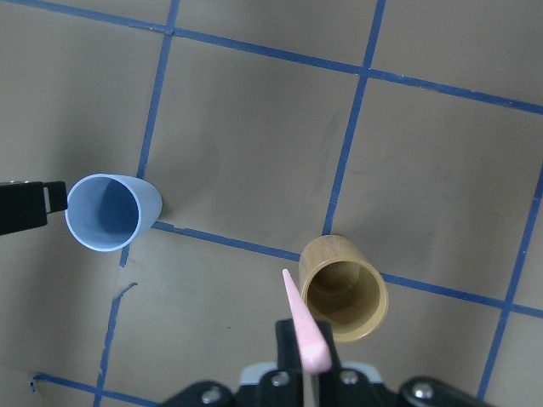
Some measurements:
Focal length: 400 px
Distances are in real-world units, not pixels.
Query: how far the point at (532,20) from the point at (317,256)
Result: 37.3 cm
Query: How distant is the point at (85,30) from the point at (354,41)?
Result: 32.9 cm
Query: From this vantage point, how far off is the point at (354,41)?
Result: 46.8 cm
Query: Find the distance between the point at (85,30) and the camera.
Result: 48.7 cm
Query: Work out whether the point at (315,36) or the point at (317,256) is the more distant one.
Result: the point at (315,36)
Query: does the point at (532,20) exceed 20 cm in distance from the camera
(Y/N)
Result: Y
